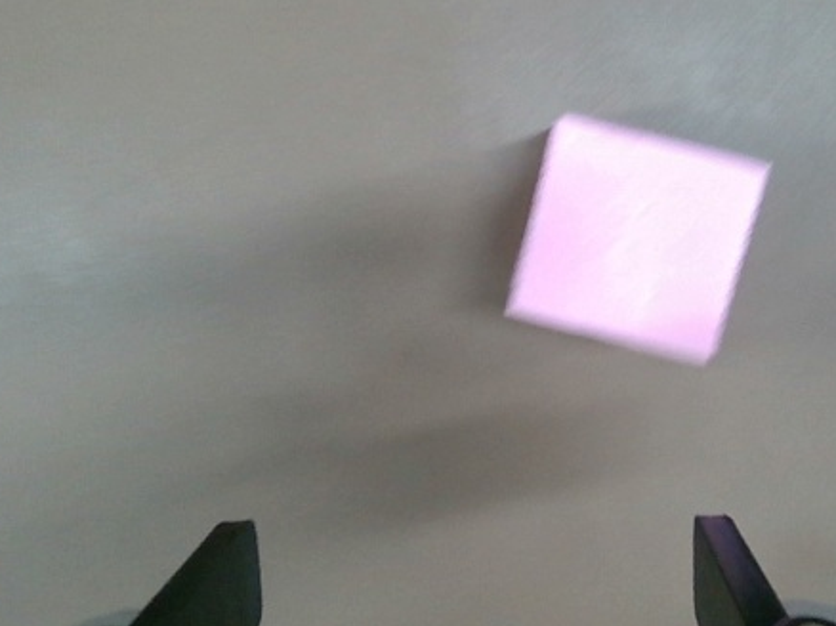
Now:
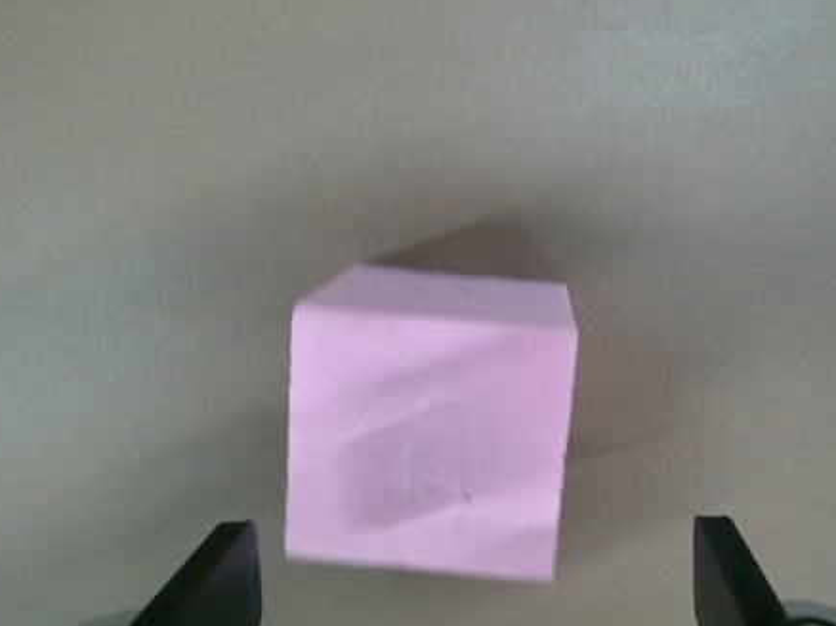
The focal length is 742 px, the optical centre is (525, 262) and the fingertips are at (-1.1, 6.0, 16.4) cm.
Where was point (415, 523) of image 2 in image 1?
[614, 298]
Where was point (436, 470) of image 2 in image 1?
[639, 260]
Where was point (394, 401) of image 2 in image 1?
[618, 202]
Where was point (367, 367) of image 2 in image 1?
[602, 174]
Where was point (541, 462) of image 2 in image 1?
[718, 268]
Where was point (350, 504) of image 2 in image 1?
[569, 276]
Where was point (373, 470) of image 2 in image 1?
[590, 253]
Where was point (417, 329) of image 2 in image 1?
[644, 153]
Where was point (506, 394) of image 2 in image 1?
[702, 211]
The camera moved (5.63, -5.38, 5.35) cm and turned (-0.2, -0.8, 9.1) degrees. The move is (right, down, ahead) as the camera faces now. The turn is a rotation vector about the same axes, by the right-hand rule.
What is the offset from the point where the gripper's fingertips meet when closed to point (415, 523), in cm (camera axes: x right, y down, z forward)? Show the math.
In image 1: (614, 298)
Lens distortion: small
Corrected for the turn = (614, 298) rotated by (0.2, 0.8, -9.1) degrees = (629, 280)
Shift in y = 280 − 523 = -243 px
Pixels from centre = 280 − 262 = 18 px
Depth = (focal length × move down − pixels from centre × move ahead) ÷ shift = (742 × (-5.38) − 18 × 5.35) ÷ (-243) = (-3991.96 − 96.3) ÷ (-243) = -4088.26 ÷ (-243) = 16.8 cm
Right of the camera = (x − centre x) × depth ÷ focal length = (415 − 525) × 16.8 ÷ 742 = -2.5 cm
Down from the camera = (y − centre y) × depth ÷ focal length = (523 − 262) × 16.8 ÷ 742 = 5.9 cm
Offset = (right, down, depth) − fingertips = (-2.5, 5.9, 16.8) − (-1.1, 6.0, 16.4) = (-1.4, -0.1, 0.4) cm
Would closing now pinch that exact spot? yes
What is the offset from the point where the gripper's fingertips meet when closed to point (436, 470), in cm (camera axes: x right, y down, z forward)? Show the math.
In image 1: (639, 260)
Lens distortion: small
Corrected for the turn = (639, 260) rotated by (0.2, 0.8, -9.1) degrees = (648, 239)
Shift in y = 239 − 470 = -231 px
Pixels from centre = 239 − 262 = -23 px
Depth = (focal length × move down − pixels from centre × move ahead) ÷ shift = (742 × (-5.38) − (-23) × 5.35) ÷ (-231) = (-3991.96 − (-123.05)) ÷ (-231) = -3868.91 ÷ (-231) = 16.7 cm
Right of the camera = (x − centre x) × depth ÷ focal length = (436 − 525) × 16.7 ÷ 742 = -2.0 cm
Down from the camera = (y − centre y) × depth ÷ focal length = (470 − 262) × 16.7 ÷ 742 = 4.7 cm
Offset = (right, down, depth) − fingertips = (-2.0, 4.7, 16.7) − (-1.1, 6.0, 16.4) = (-0.9, -1.3, 0.3) cm
Would closing now pinch that exact spot? maybe
